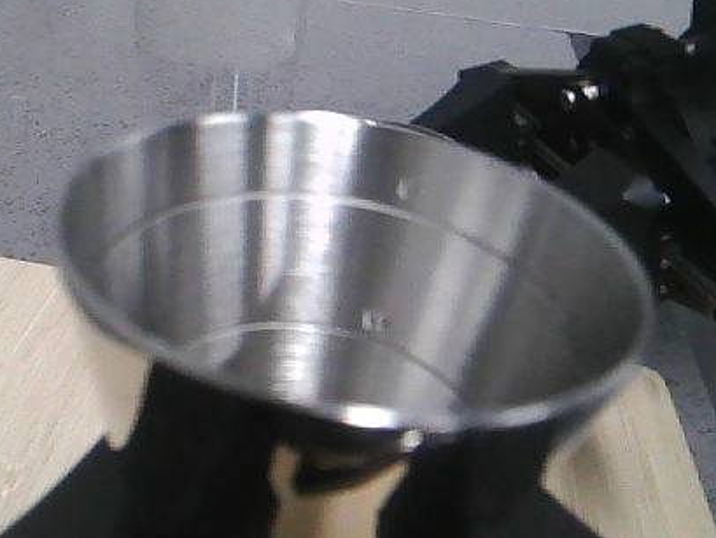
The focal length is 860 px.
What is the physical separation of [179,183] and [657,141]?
0.173 meters

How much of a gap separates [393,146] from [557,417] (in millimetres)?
53

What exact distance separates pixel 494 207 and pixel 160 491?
0.054 m

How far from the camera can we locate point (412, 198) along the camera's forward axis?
0.365ft

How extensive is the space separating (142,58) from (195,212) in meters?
0.494

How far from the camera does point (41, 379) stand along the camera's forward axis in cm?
28.0

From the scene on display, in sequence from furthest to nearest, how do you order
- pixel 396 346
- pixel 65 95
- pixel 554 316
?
pixel 65 95
pixel 396 346
pixel 554 316

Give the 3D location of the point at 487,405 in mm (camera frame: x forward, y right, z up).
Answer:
(106, 15, -16)

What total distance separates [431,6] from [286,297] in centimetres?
67.6

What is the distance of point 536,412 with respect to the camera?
6.6cm

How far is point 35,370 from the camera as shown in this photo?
0.926 feet

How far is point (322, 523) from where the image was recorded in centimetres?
6.5

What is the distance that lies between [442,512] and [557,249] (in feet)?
0.132

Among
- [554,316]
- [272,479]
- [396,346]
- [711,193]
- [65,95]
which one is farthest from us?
[65,95]

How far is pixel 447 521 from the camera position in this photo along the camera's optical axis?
0.068 metres

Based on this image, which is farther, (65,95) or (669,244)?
(65,95)

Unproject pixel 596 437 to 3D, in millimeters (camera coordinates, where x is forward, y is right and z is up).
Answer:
(296, 77, -54)

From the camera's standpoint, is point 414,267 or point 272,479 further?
point 414,267

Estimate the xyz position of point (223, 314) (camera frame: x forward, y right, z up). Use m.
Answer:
(0.106, -0.017, -0.006)

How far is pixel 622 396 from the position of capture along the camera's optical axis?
1.030ft

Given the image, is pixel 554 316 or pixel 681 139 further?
pixel 681 139

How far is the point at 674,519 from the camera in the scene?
272 millimetres

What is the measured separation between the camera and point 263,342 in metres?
0.114
